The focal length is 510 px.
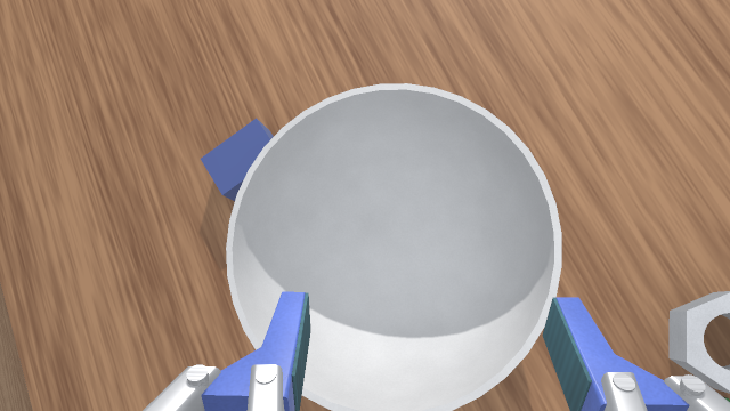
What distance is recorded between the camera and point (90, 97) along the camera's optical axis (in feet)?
1.106

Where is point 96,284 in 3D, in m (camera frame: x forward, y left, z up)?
(0.309, 0.162, -0.048)

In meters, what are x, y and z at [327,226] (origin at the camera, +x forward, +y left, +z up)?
(0.280, 0.020, -0.012)

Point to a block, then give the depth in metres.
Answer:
[236, 158], 0.286 metres

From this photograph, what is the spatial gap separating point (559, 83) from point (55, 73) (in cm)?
32.4

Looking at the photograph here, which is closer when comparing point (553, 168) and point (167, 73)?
point (553, 168)

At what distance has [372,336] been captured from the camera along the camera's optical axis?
262 millimetres

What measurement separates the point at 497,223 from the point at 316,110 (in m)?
0.104

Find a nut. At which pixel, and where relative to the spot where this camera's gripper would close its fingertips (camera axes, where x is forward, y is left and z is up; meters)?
[691,338], offset (0.083, -0.126, -0.028)

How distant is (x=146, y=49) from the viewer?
0.336m

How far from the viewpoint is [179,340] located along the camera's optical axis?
0.292m

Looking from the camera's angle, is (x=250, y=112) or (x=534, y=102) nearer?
(x=534, y=102)

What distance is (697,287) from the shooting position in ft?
0.812

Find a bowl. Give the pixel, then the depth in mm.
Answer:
(398, 247), 275 mm

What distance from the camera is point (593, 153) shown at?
0.269 metres

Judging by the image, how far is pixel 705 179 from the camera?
0.257m

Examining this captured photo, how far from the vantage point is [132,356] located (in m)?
0.295

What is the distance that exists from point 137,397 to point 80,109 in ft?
0.617

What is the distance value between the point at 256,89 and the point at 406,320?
0.543 ft

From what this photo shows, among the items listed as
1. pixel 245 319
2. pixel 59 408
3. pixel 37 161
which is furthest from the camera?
pixel 37 161
